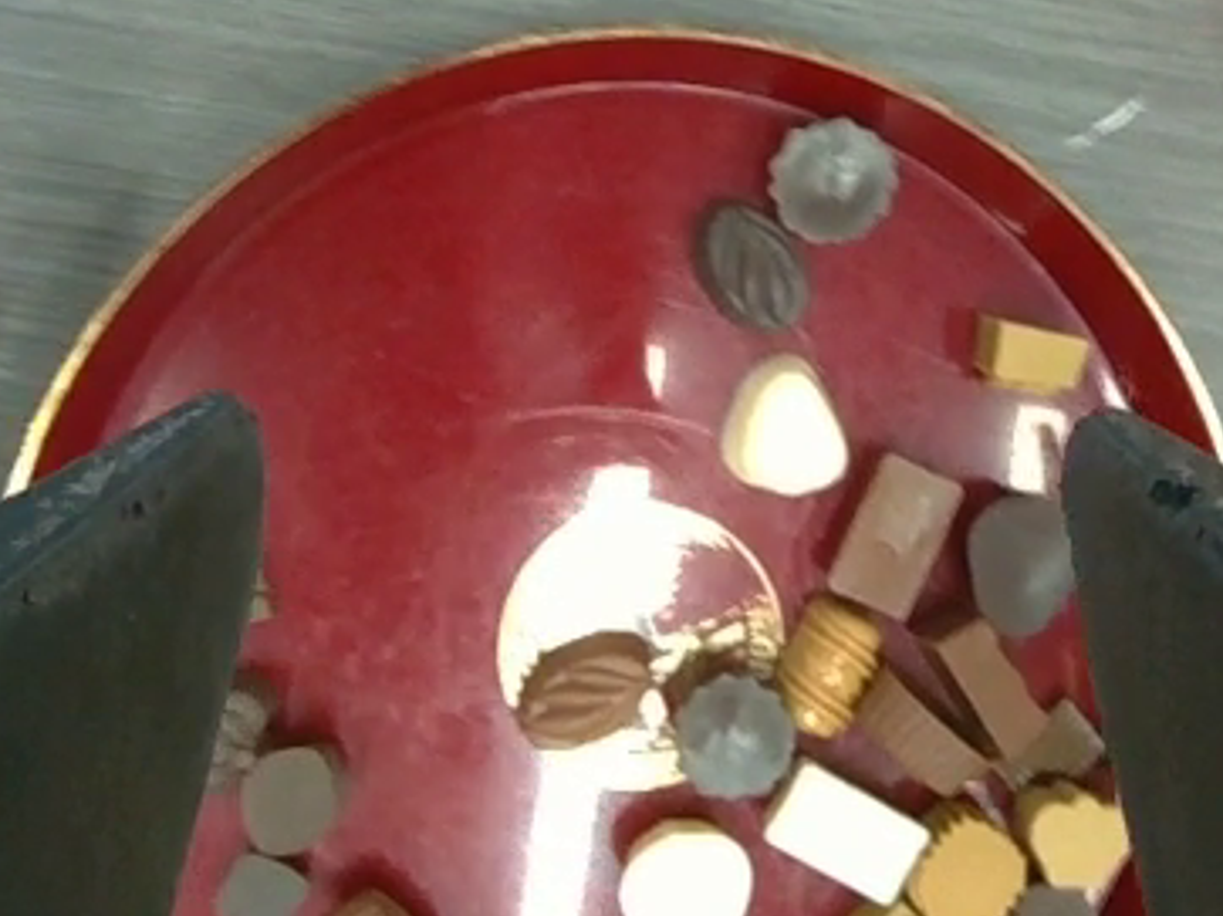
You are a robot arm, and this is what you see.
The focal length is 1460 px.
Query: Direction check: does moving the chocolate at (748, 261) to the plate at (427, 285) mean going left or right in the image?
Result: left
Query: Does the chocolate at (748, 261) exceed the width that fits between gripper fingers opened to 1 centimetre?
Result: yep
